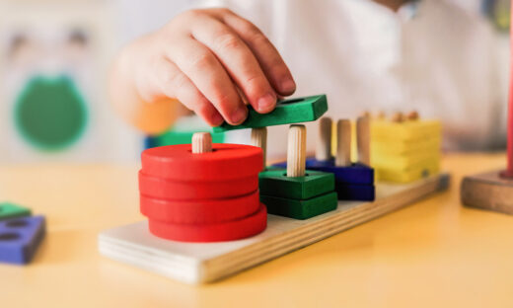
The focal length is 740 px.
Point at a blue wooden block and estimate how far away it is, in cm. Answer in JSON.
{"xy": [340, 172], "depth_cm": 47.1}
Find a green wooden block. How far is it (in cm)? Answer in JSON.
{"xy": [283, 114], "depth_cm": 42.2}
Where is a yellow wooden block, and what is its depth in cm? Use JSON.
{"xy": [405, 149], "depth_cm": 53.4}
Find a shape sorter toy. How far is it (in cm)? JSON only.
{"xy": [234, 199], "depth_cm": 38.2}
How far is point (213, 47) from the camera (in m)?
0.452
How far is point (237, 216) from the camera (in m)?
0.384
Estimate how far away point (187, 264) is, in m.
0.358
